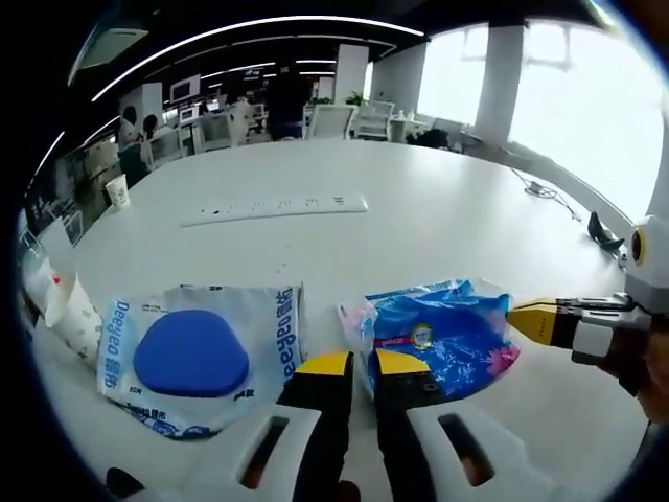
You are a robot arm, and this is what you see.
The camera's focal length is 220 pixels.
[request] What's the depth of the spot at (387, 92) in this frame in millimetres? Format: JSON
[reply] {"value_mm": 3751}
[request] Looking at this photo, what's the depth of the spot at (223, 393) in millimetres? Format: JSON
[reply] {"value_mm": 107}
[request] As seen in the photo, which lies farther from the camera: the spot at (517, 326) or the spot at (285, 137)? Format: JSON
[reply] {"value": "spot at (285, 137)"}
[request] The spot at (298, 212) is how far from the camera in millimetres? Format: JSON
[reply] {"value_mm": 307}
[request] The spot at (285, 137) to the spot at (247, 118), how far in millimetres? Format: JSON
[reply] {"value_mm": 509}
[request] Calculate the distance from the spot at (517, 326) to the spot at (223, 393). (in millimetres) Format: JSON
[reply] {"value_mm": 227}
